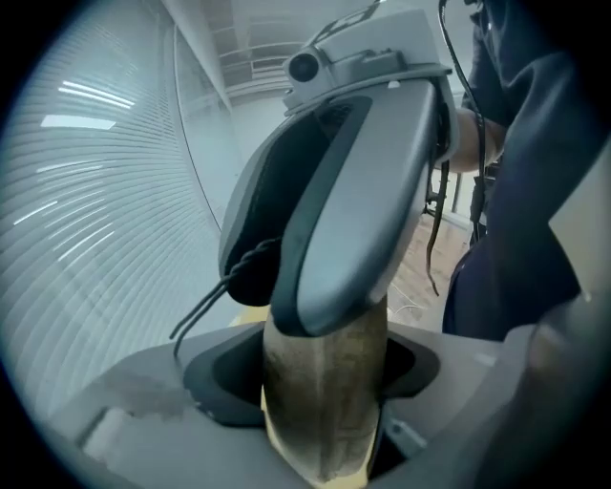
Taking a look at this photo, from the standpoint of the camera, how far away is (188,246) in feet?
1.604

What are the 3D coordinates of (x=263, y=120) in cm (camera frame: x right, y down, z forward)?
(-70.8, -195.4, 176.4)

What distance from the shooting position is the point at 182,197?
496mm

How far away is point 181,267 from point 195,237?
0.584 feet

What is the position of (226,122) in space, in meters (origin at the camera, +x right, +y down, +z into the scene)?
(-1.014, -1.537, 1.316)

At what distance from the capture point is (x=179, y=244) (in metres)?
0.433

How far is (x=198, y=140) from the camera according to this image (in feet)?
2.131

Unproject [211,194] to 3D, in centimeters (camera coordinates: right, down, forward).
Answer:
(-61.0, -32.9, 77.8)

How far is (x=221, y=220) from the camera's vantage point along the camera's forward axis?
840mm

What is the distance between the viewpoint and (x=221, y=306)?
595mm

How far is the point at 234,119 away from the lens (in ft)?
5.271

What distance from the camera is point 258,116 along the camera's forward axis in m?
1.728

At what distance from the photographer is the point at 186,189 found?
0.531m
